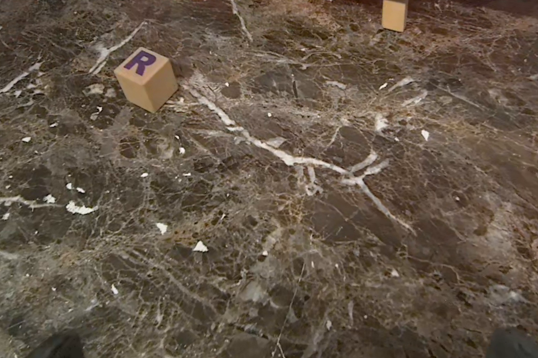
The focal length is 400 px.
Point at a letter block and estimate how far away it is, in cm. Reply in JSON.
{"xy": [144, 74], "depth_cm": 29.2}
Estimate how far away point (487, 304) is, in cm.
21.2
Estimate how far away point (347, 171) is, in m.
0.266
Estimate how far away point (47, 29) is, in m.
0.378
